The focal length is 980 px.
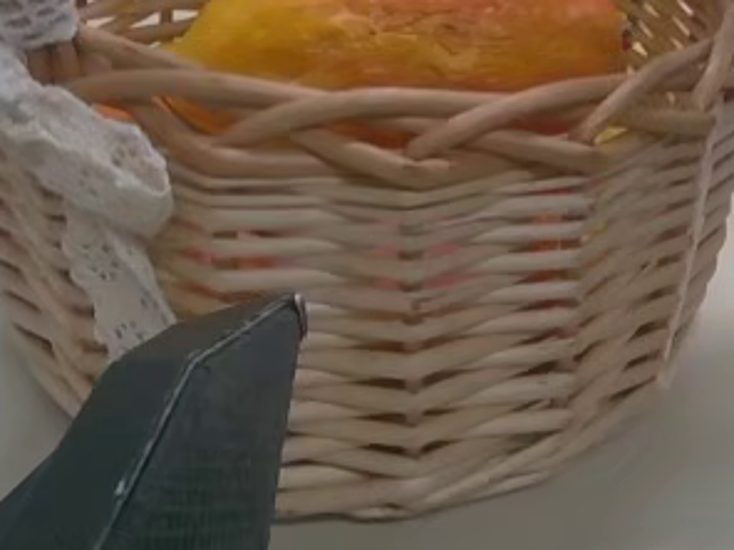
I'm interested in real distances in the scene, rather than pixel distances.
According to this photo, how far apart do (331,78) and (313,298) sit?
0.068 meters

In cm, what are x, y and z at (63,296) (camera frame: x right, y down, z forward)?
(-5.8, 0.4, 20.3)

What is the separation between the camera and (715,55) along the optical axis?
189mm

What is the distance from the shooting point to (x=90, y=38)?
0.180 m

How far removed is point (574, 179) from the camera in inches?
6.77

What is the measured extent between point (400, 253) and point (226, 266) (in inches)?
1.26

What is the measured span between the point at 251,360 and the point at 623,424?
17.1 centimetres

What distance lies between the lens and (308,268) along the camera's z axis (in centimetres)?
17.9

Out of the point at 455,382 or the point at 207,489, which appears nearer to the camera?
the point at 207,489

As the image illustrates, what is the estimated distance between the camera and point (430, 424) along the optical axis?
0.655 feet

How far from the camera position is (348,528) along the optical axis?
0.218 meters

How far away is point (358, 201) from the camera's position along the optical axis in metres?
0.170

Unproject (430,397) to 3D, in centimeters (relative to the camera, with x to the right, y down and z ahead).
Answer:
(1.3, 2.4, 19.5)

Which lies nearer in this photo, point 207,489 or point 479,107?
point 207,489

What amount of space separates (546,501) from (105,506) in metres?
0.172

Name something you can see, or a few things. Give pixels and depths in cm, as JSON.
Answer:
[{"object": "oblong yellow-orange mango", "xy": [400, 26], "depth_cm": 23.4}]

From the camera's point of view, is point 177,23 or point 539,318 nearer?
point 539,318

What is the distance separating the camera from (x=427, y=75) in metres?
0.227
